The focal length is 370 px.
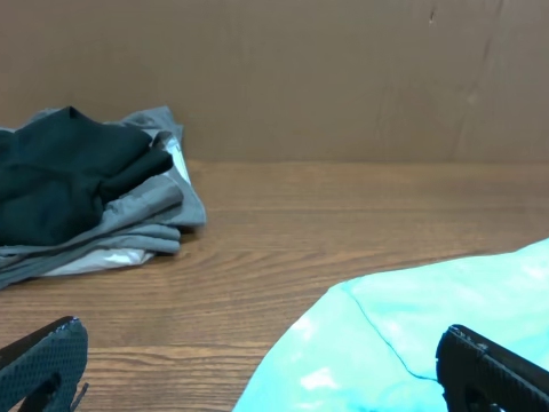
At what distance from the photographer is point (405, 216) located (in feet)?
1.550

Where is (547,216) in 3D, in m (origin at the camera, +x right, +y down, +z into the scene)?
(0.352, 0.014, 0.484)

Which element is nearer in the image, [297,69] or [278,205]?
[278,205]

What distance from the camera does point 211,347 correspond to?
29.3cm

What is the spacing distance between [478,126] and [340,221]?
33.4 cm

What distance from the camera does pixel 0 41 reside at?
1.603 ft

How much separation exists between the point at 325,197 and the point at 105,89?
1.165ft

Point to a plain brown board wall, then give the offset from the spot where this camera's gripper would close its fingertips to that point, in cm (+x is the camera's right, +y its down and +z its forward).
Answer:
[333,79], offset (9.1, -22.2, 46.0)

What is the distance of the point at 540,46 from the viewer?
556mm

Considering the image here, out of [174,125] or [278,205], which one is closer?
[278,205]

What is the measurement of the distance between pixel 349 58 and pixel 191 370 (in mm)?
462

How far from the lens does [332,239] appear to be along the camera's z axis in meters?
0.426

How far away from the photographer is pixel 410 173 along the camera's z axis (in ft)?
1.929

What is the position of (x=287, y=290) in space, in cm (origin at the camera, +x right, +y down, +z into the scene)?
(1.2, 8.0, 35.3)

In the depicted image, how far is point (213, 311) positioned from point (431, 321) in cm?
19.0

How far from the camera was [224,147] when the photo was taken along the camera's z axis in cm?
59.9

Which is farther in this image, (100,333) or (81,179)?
(81,179)

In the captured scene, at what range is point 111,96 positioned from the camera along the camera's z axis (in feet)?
1.779
